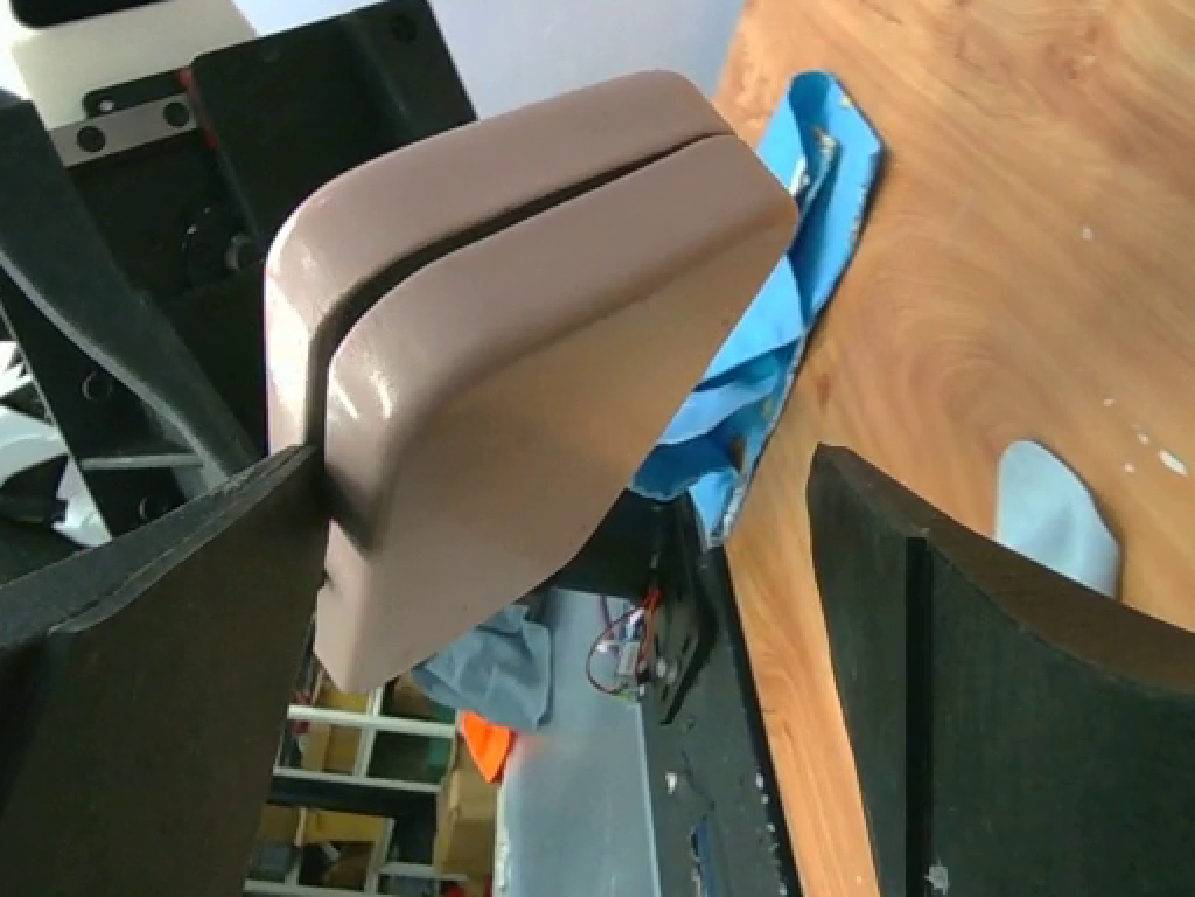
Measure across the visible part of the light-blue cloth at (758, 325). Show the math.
Real size ≈ 21.3 cm
Edge pixels: (693, 500), (845, 95)
Size in pixels = √((845 - 693)² + (500 - 95)²) = 433 px
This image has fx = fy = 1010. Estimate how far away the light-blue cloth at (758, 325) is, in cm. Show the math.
Distance from the camera = focal length × real size / size in pixels = 1010 × 21.3 / 433 = 49.7 cm
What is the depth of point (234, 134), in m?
0.238
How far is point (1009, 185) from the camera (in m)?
0.301
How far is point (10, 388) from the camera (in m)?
0.389
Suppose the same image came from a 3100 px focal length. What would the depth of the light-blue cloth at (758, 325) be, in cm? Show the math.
Distance from the camera = focal length × real size / size in pixels = 3100 × 21.3 / 433 = 152.5 cm
